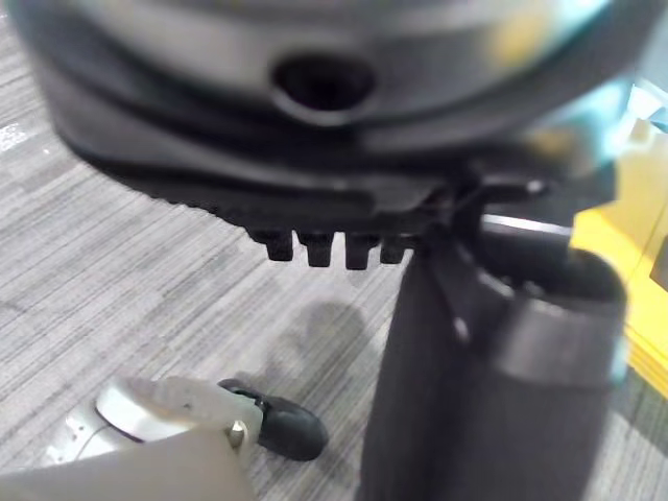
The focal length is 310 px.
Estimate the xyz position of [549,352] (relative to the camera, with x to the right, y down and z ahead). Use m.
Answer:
(0.029, 0.012, 0.044)

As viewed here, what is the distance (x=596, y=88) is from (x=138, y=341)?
0.630 m

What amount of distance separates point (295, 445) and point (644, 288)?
538 mm

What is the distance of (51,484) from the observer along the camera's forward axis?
0.128m

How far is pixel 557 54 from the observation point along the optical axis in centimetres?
4.0

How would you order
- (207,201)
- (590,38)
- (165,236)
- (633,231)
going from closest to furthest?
1. (590,38)
2. (207,201)
3. (633,231)
4. (165,236)

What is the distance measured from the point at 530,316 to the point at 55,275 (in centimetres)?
72.5

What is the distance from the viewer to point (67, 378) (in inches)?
19.33

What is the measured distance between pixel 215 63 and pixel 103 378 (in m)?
0.626

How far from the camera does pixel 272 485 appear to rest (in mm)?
482

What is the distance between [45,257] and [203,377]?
1.168ft

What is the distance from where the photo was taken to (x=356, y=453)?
508mm

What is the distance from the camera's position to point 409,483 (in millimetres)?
62

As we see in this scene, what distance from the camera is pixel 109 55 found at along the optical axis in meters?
0.040

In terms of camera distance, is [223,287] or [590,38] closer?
[590,38]

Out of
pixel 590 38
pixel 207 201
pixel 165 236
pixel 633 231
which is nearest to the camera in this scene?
pixel 590 38

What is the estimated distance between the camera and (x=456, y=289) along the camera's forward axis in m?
0.054

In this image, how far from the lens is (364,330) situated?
0.569 m

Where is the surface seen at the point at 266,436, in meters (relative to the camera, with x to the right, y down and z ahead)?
(-0.116, 0.241, 0.442)

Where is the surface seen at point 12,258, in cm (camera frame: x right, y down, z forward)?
(-59.1, -1.6, 53.3)

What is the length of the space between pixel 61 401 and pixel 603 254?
835mm
